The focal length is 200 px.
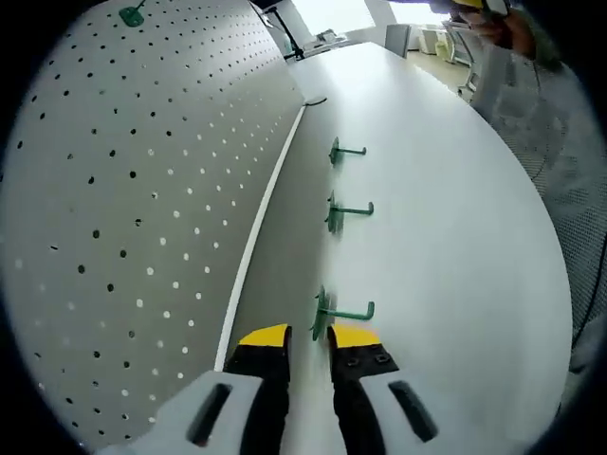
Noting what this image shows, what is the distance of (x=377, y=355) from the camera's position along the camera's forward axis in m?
0.073

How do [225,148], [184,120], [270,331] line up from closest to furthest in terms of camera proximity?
[270,331]
[184,120]
[225,148]

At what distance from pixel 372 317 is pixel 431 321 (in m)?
0.046

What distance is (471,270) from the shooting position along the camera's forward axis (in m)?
0.117

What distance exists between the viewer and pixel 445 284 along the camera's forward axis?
0.123 metres

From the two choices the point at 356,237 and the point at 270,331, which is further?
the point at 356,237

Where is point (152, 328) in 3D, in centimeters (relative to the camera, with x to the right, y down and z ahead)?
(-11.5, 7.2, 10.3)

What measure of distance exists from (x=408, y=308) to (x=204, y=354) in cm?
17.9

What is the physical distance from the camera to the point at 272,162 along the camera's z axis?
28.4 centimetres

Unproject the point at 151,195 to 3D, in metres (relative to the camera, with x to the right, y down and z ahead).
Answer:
(-0.118, -0.027, 0.117)

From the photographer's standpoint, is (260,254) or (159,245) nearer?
(159,245)

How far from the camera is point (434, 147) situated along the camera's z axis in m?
0.198

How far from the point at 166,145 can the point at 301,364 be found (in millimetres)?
211

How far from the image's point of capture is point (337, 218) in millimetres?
199

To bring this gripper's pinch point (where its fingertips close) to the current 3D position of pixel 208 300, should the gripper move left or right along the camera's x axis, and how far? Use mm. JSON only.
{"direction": "left", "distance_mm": 88}

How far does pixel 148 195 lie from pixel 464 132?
365mm

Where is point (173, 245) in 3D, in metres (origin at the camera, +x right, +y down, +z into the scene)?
(-0.107, 0.010, 0.134)

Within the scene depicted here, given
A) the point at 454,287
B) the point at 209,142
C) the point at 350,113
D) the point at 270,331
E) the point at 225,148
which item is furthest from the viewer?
the point at 350,113

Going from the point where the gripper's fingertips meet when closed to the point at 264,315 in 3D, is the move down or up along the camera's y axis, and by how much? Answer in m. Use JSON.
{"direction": "down", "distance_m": 0.027}

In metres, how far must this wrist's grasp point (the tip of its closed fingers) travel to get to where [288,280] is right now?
0.062

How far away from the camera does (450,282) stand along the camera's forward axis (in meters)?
0.122

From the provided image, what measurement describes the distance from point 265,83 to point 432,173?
0.975ft

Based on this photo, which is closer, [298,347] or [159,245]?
[159,245]

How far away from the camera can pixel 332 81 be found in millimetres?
501

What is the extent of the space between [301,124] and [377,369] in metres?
0.415

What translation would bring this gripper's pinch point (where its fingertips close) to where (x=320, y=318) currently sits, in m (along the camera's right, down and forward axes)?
(0.012, 0.015, 0.019)

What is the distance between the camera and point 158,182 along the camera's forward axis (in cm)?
12.3
